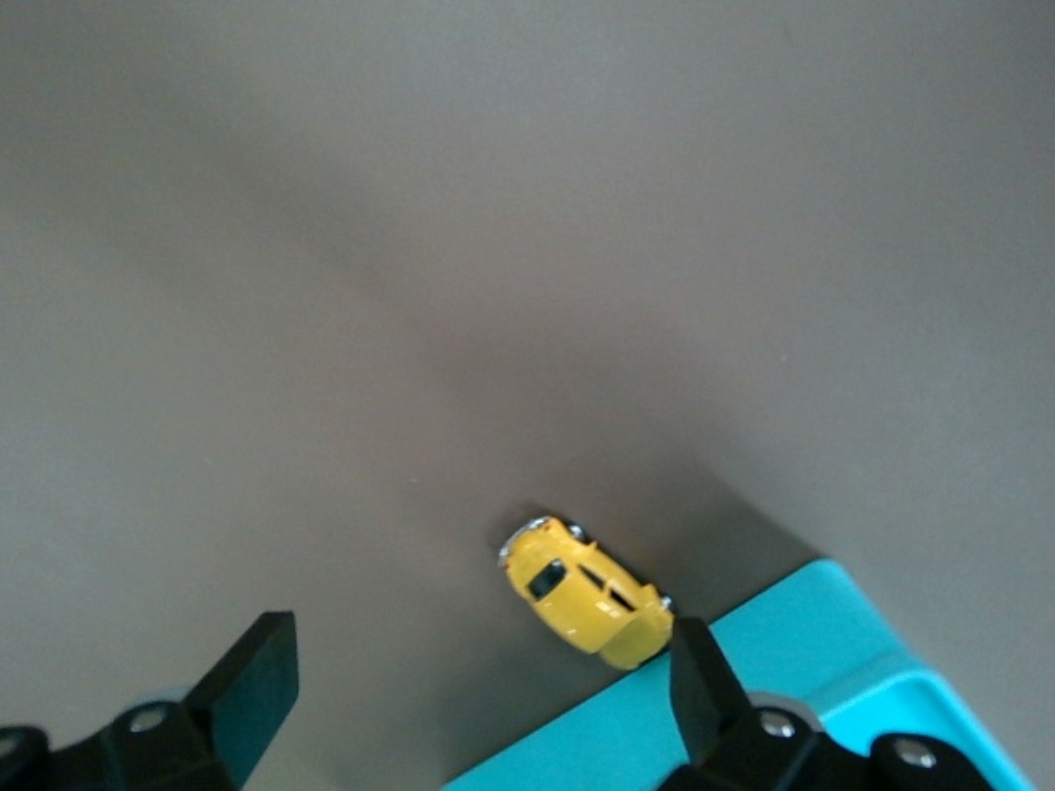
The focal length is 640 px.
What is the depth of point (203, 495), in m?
0.359
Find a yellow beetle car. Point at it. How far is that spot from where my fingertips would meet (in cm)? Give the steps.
Where the fingertips would meet: at (489, 630), depth ≈ 16.4 cm
Yellow beetle car: at (614, 617), depth ≈ 32.8 cm
Forward = object depth - fingertip depth = 32.8 - 16.4 = 16.4 cm
Right of the fingertips ≈ 5.3 cm
Down from the fingertips ≈ 5.3 cm
Distance = √(forward² + right² + down²) = √(16.4² + 5.3² + 5.3²) = 18.0 cm
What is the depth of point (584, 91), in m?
0.283
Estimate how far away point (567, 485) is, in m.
0.345
